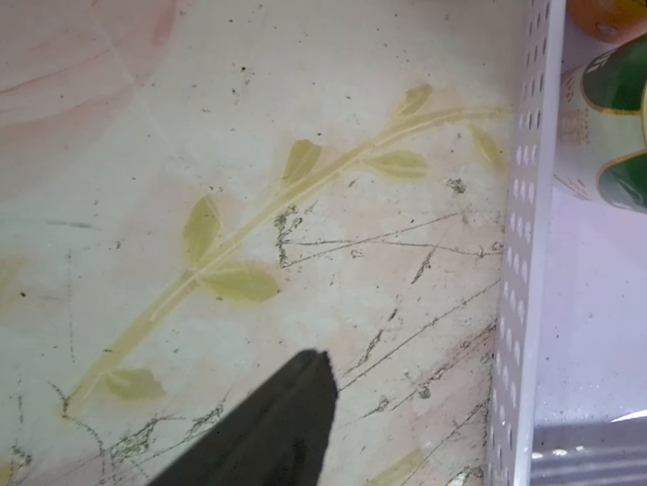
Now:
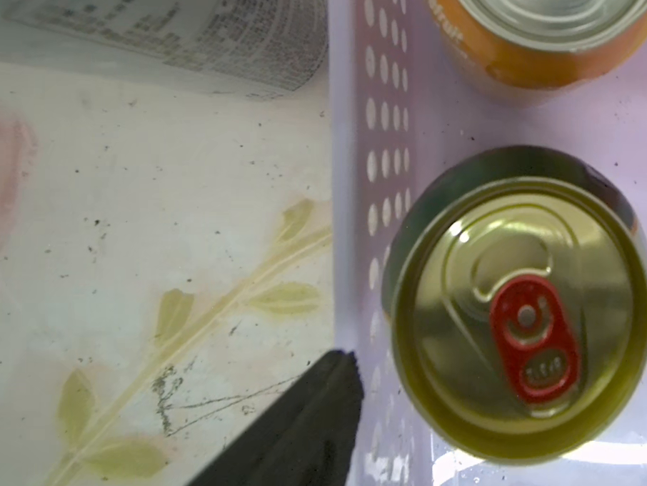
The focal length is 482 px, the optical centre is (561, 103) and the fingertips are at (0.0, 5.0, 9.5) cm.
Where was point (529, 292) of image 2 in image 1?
out of view
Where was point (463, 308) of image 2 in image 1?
out of view
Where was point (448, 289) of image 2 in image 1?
out of view
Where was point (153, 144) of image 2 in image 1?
[302, 11]
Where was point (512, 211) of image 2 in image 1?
out of view
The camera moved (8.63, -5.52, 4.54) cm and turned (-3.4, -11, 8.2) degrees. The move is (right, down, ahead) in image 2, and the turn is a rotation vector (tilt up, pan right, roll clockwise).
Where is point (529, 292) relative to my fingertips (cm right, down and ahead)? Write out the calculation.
Same point in image 1: out of view, so can't triangulate
Estimated depth: about 10.1 cm
Right of the camera: about -0.7 cm
Down from the camera: about 3.7 cm
From the fingertips = (right, down, depth) - fingertips = (-0.7, 3.7, 10.1) - (0.0, 5.0, 9.5) = (-0.7, -1.3, 0.6) cm
Would the fingertips close on that exact spot? maybe
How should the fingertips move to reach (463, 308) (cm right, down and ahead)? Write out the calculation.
Same point in image 1: out of view, so can't triangulate
Estimated depth: about 10.0 cm
Right of the camera: about -2.0 cm
Down from the camera: about 4.0 cm
From the fingertips = (right, down, depth) - fingertips = (-2.0, 4.0, 10.0) - (0.0, 5.0, 9.5) = (-2.0, -1.0, 0.5) cm
Would the fingertips close on that exact spot? maybe
